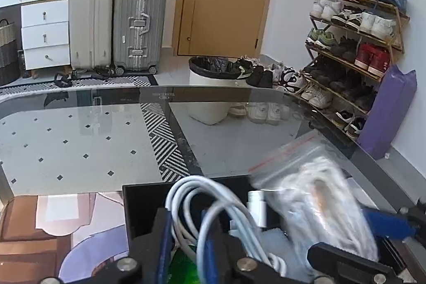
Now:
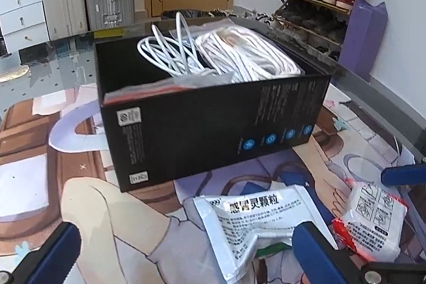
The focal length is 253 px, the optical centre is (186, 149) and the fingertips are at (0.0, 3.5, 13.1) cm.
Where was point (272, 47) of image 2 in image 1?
[359, 218]
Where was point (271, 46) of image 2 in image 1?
[358, 217]
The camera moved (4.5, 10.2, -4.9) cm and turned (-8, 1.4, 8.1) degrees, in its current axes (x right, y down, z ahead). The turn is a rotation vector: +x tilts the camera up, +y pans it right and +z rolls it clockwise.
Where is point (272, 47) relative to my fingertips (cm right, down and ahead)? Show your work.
In image 1: (359, 218)
Lens distortion: too large to triangulate
Depth by eye ≈ 20.6 cm
Right of the camera ≈ 7.7 cm
Down from the camera ≈ -9.2 cm
Offset = (right, down, depth) − fingertips = (7.7, -9.2, 20.6) − (0.0, 3.5, 13.1) = (7.7, -12.7, 7.5) cm
Between the fingers? no
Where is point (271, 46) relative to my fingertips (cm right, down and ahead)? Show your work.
In image 1: (358, 217)
Lens distortion: too large to triangulate
Depth by eye ≈ 20.6 cm
Right of the camera ≈ 7.6 cm
Down from the camera ≈ -9.3 cm
Offset = (right, down, depth) − fingertips = (7.6, -9.3, 20.6) − (0.0, 3.5, 13.1) = (7.6, -12.8, 7.5) cm
Between the fingers? no
